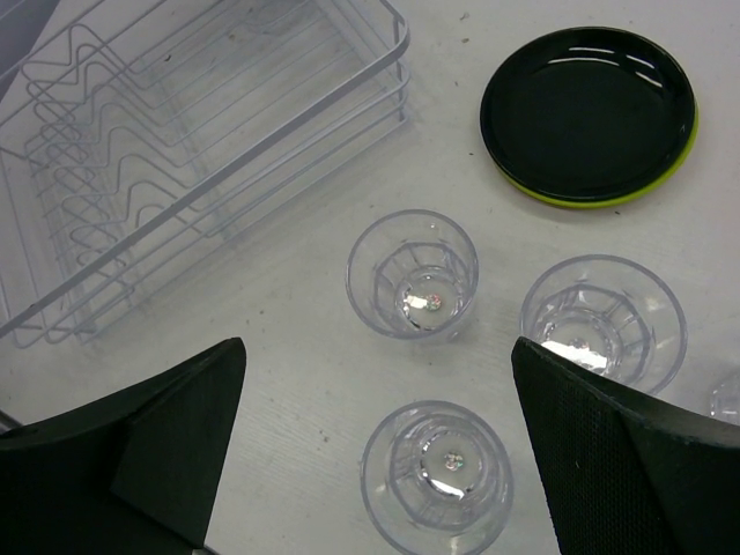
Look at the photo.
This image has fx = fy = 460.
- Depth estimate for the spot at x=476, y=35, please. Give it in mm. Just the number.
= 413
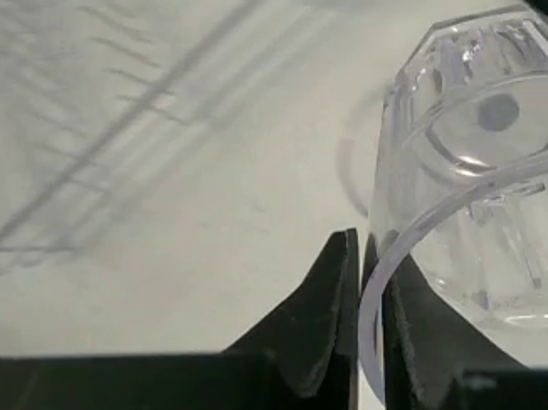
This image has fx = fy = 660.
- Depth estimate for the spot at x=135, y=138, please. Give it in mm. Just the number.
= 562
